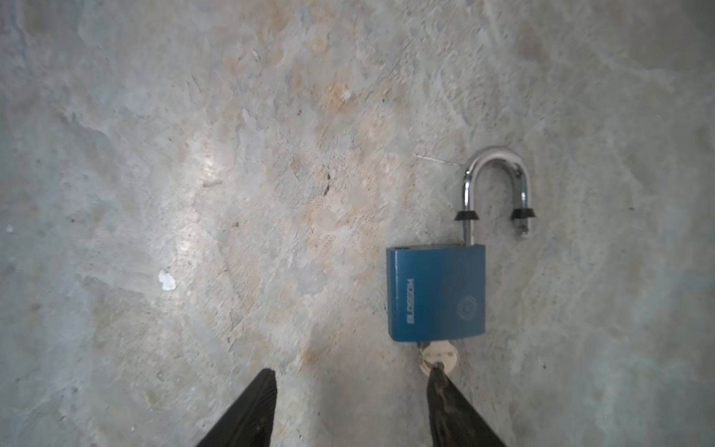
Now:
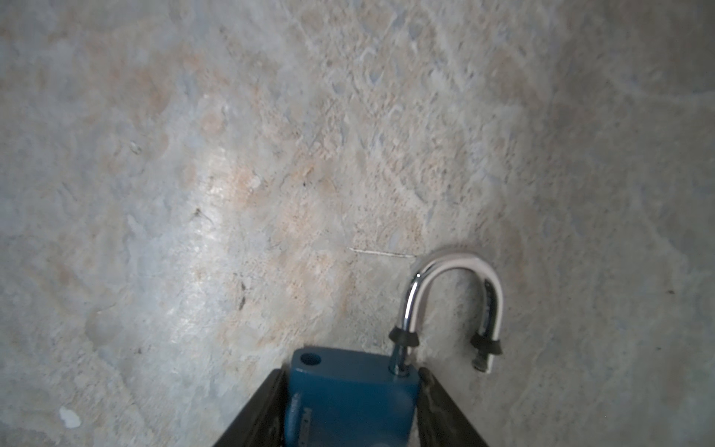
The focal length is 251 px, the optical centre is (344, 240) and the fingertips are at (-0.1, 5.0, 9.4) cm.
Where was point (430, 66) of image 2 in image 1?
[479, 26]
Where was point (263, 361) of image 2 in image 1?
[338, 240]
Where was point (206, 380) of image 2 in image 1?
[290, 254]
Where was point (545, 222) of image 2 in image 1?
[551, 148]
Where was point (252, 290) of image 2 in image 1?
[335, 180]
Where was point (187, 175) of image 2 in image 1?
[294, 82]
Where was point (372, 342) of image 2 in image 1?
[423, 231]
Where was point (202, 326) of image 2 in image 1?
[292, 207]
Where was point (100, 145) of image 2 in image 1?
[228, 50]
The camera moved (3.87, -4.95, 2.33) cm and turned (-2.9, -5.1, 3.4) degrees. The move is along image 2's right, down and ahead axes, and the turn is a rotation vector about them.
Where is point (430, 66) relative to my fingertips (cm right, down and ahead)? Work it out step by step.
In image 1: (479, 26)
Lens distortion: small, but non-square pixels can throw off triangulation
Depth ≈ 8.3 cm
Right of the camera ≈ 2.9 cm
Down from the camera ≈ -5.4 cm
From the fingertips = (right, down, depth) − fingertips = (2.9, -5.4, 8.3) − (-0.1, 5.0, 9.4) = (3.0, -10.4, -1.1) cm
Between the fingers? no
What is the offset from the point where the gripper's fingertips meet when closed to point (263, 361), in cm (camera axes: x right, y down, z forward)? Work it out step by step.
In image 1: (338, 240)
Lens distortion: small
Corrected for the turn = (338, 240) rotated by (2.9, 5.1, -3.4) degrees = (360, 227)
Disparity in y = 227 − 361 = -134 px
Pixels from centre = 227 − 240 = -13 px
Depth = (focal length × move down − pixels from centre × move ahead) ÷ disparity = (251 × (-4.95) − (-13) × 2.33) ÷ (-134) = (-1242.45 − (-30.29)) ÷ (-134) = -1212.16 ÷ (-134) = 9.0 cm
Right of the camera ≈ -2.9 cm
Down from the camera ≈ 4.0 cm
From the fingertips = (right, down, depth) − fingertips = (-2.9, 4.0, 9.0) − (-0.1, 5.0, 9.4) = (-2.8, -1.0, -0.4) cm
Between the fingers? maybe
